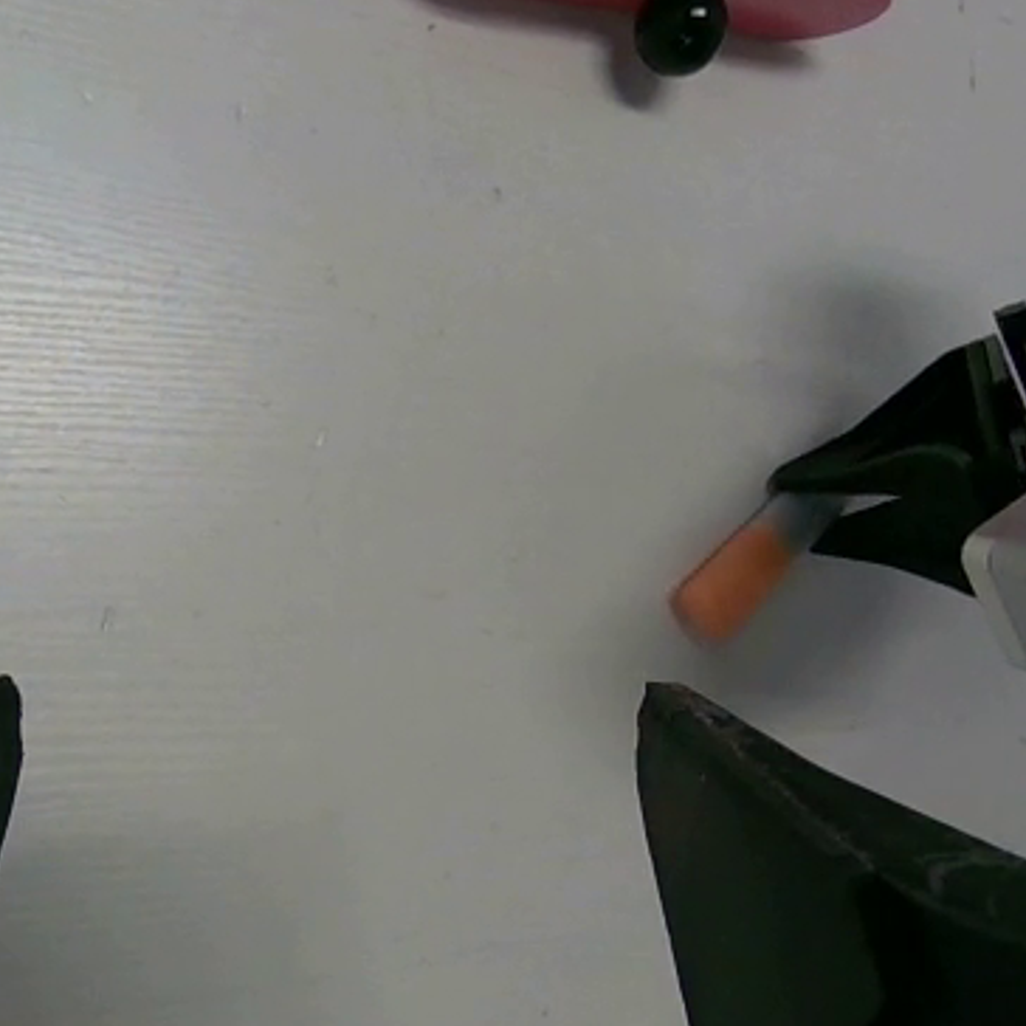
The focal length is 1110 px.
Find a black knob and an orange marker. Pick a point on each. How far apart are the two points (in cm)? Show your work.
Black knob: pixel (680, 26), depth ≈ 35.9 cm
Orange marker: pixel (731, 584), depth ≈ 39.4 cm
Difference in the image plane ≈ 18.5 cm
Depth difference = 39.4 − 35.9 = 3.5 cm
Distance = √(difference in the image plane² + depth difference²) = √(18.5² + 3.5²) = 18.8 cm
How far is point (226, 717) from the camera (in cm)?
32.0
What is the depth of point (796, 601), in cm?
42.4
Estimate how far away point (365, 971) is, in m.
0.34
